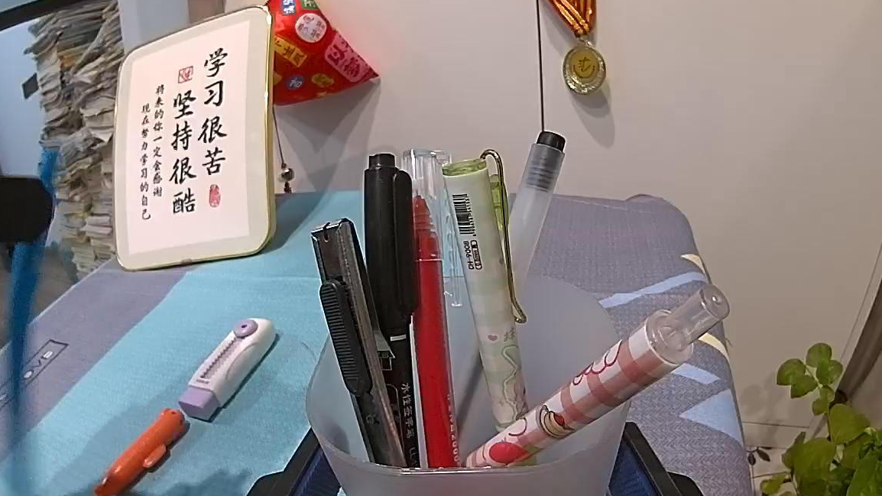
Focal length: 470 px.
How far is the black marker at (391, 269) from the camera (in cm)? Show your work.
Real size ≈ 7.6 cm
Opposite edges: (385, 154), (402, 445)
Size in pixels = √((402 - 385)² + (445 - 154)²) = 291 px
Distance = focal length × real size / size in pixels = 470 × 7.6 / 291 = 12.3 cm
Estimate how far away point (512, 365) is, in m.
0.119
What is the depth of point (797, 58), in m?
0.415
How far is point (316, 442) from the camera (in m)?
0.101
